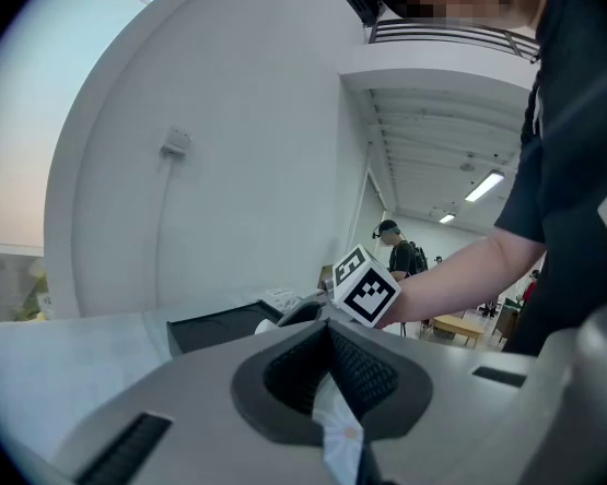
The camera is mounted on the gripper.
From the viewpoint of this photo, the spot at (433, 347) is 0.06 m away.
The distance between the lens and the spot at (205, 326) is 0.30 m.
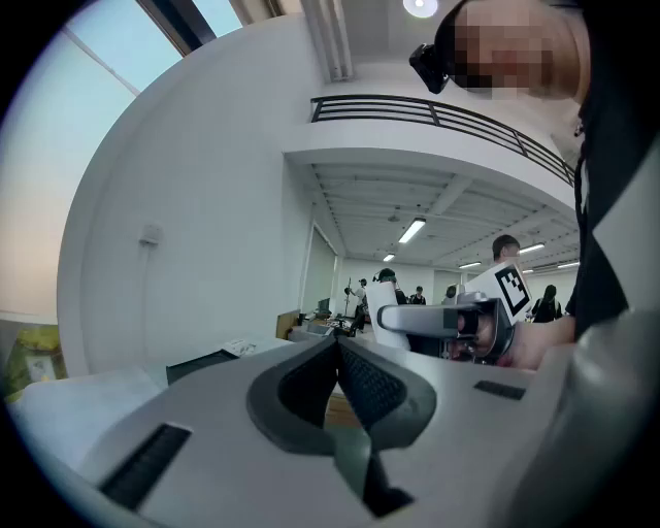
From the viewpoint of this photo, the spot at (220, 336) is 0.86 m away.
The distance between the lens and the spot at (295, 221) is 1.93 m.
